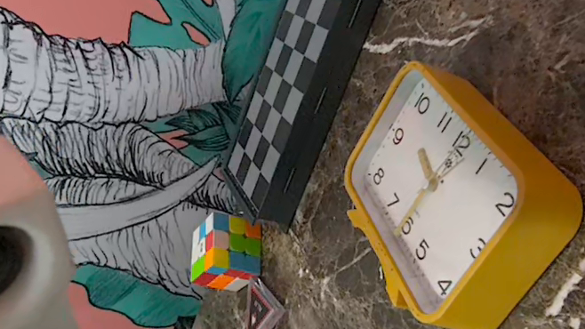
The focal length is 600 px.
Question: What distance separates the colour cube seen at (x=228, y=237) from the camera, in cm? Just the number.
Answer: 59.9

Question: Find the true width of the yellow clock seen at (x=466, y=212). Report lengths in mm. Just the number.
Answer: 108

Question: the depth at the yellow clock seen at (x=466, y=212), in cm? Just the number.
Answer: 33.4

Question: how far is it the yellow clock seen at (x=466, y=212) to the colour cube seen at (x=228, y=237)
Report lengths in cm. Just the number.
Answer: 30.3

